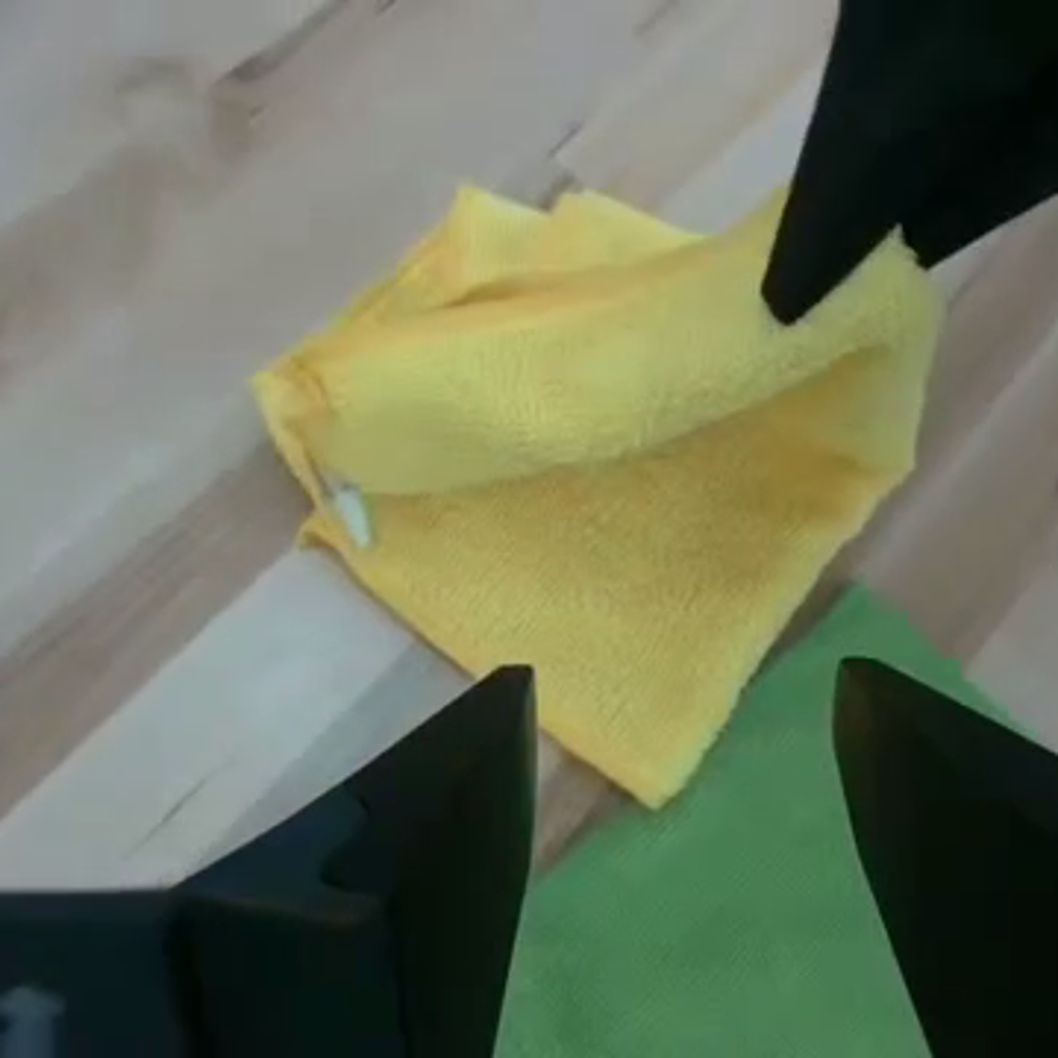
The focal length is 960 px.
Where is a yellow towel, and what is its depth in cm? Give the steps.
Location: (580, 562)
Opposite edges: (404, 261), (824, 562)
Size in the image = sqrt((824 - 404)^2 + (562 - 261)^2) = 517 px
Real size: about 15.8 cm
Depth = focal length * real size / size in the image = 960 * 15.8 / 517 = 29.3 cm
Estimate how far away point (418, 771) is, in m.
0.077
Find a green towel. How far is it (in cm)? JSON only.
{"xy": [706, 950], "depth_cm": 25.6}
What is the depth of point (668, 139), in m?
0.334
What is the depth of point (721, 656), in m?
0.271
